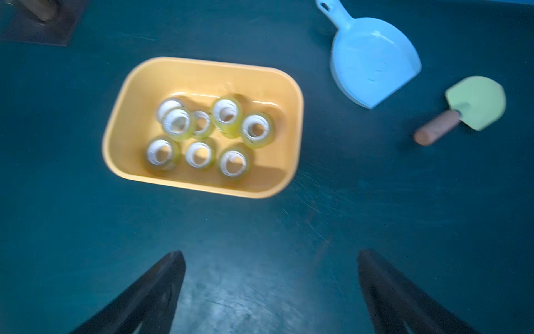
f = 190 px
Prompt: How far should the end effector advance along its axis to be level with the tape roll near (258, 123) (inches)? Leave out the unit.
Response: 8.7

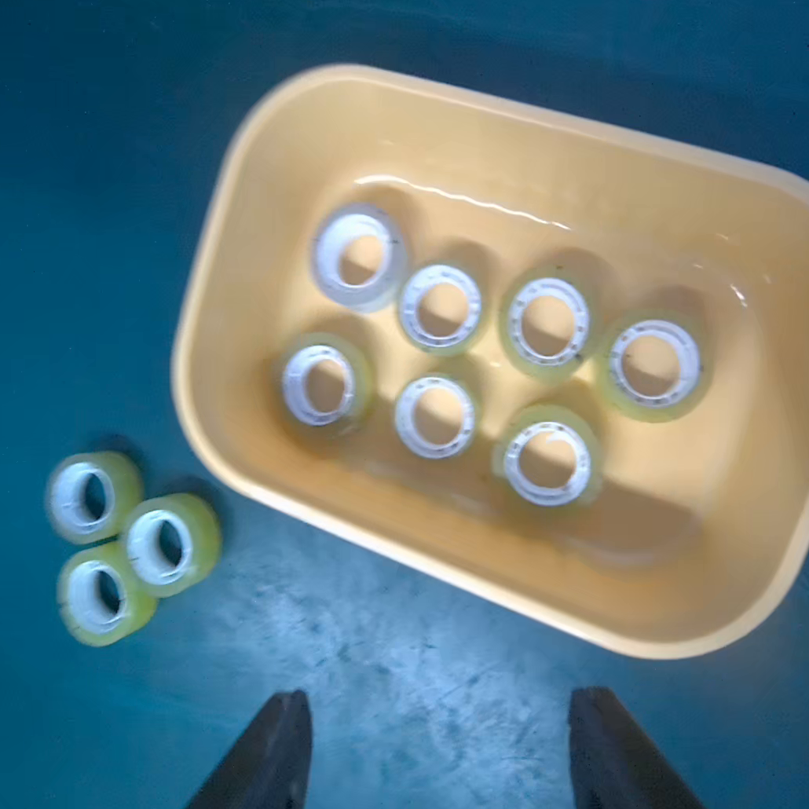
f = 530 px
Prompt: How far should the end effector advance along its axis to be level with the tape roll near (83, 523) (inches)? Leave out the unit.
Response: 6.7

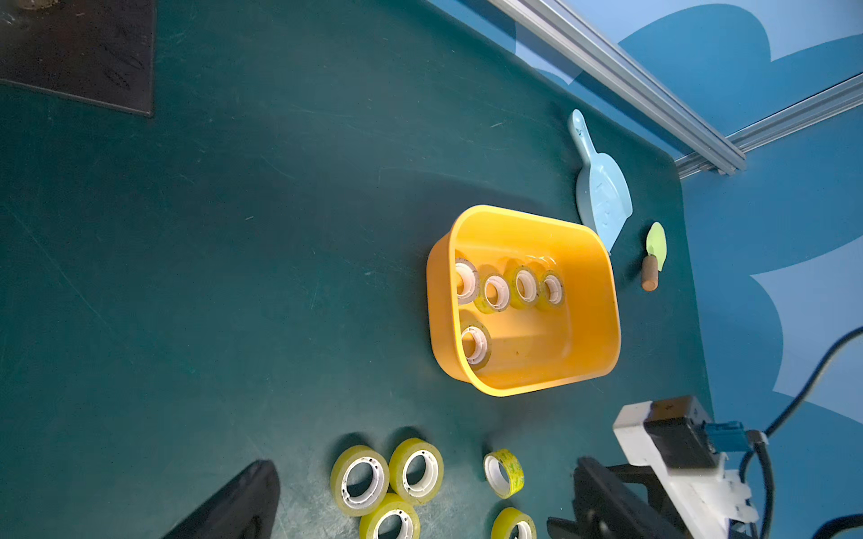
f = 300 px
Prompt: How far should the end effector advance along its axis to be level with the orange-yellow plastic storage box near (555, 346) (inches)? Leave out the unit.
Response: 9.8

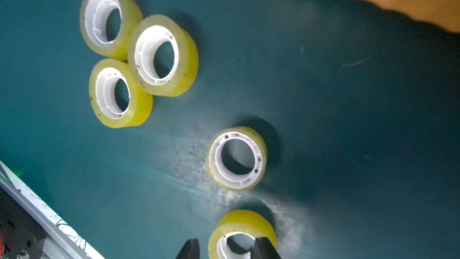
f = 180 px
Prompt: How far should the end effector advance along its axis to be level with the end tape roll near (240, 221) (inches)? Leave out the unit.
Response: 1.2

